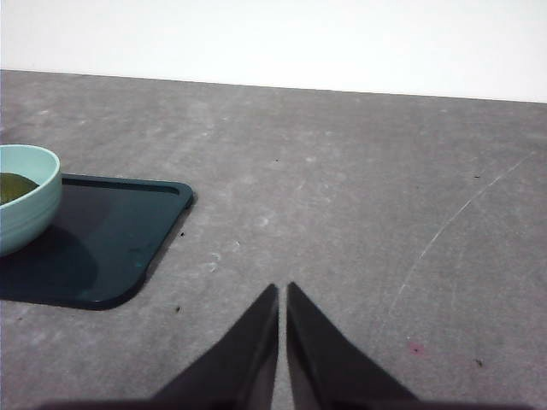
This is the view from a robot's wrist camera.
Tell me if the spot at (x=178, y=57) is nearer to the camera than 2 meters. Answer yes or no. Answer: Yes.
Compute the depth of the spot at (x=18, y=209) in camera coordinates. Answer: 0.272 meters.
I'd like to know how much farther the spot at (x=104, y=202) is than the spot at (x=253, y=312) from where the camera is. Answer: 0.274 meters.
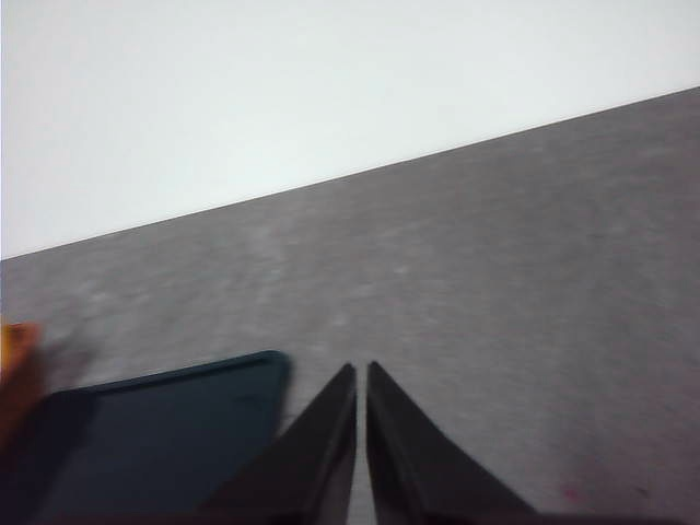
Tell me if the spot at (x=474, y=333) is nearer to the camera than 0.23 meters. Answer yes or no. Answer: No.
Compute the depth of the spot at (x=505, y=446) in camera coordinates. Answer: 0.317 meters.
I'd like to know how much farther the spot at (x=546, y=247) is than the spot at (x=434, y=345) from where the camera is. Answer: 0.065 meters.
